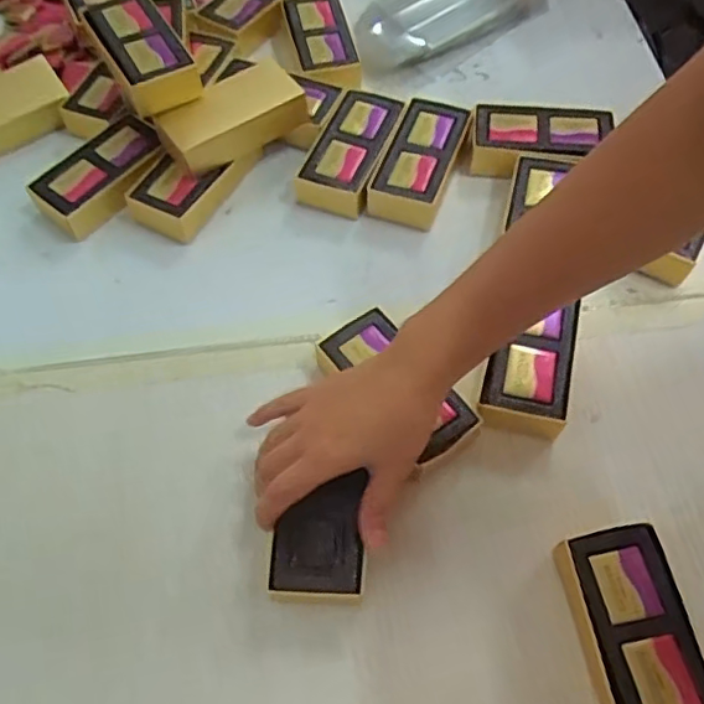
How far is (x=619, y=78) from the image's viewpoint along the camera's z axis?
688 millimetres

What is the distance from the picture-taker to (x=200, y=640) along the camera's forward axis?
1.373ft

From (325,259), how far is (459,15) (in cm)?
30.8

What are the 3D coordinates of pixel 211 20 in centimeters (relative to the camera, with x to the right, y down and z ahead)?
(-13.4, -31.4, 66.5)

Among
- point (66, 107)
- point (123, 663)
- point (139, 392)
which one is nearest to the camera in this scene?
point (123, 663)

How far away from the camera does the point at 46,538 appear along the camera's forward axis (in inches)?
17.70

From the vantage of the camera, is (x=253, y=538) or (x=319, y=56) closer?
(x=253, y=538)

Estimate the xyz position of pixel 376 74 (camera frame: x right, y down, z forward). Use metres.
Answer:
(0.022, -0.255, 0.648)

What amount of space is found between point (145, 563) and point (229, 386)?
135 millimetres

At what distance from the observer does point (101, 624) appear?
414mm

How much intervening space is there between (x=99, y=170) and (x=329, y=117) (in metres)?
0.20

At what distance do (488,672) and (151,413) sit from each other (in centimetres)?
28.1

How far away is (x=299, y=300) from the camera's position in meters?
0.55

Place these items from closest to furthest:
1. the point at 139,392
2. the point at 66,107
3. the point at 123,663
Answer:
the point at 123,663 → the point at 139,392 → the point at 66,107

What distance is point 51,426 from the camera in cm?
49.6

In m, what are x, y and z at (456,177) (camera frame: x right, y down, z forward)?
(0.089, -0.149, 0.603)

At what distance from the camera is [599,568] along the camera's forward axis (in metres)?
0.41

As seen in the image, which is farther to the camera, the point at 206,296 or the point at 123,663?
the point at 206,296

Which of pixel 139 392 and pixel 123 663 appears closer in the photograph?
pixel 123 663

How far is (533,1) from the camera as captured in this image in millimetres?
706

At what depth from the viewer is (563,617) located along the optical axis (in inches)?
16.64

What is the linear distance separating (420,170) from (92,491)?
1.135 ft

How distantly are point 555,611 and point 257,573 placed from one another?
0.18 m
